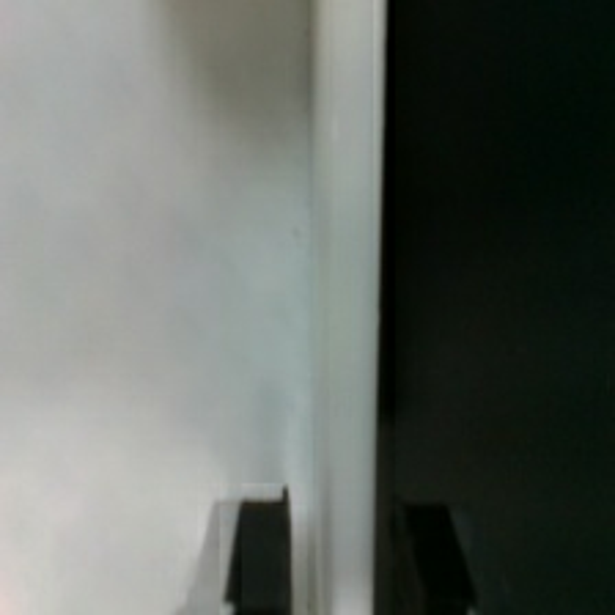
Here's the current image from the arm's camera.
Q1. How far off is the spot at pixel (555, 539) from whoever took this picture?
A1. 4.4 inches

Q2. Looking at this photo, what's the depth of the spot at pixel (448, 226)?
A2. 3.7 inches

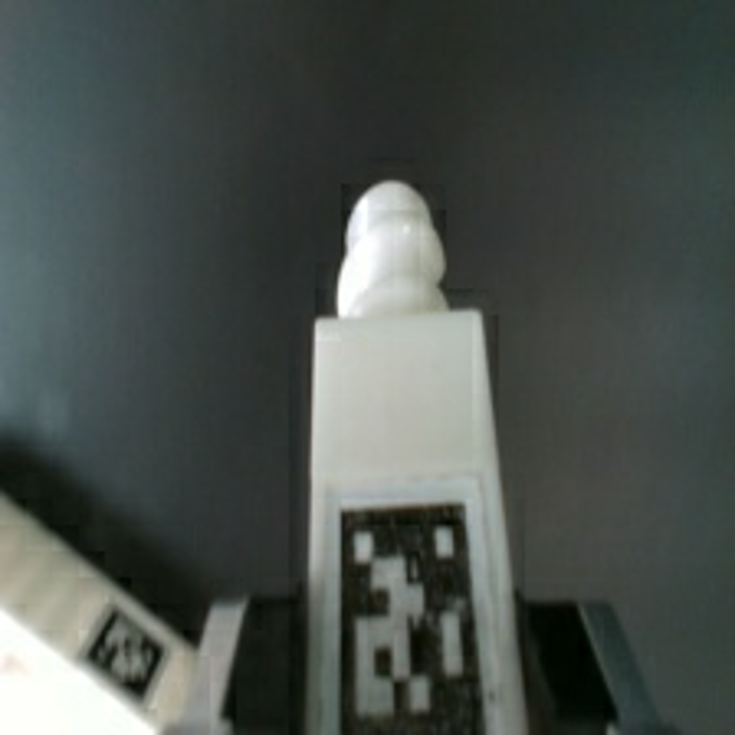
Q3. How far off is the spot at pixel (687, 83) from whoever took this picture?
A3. 7.1 inches

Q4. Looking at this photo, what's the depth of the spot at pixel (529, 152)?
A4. 7.1 inches

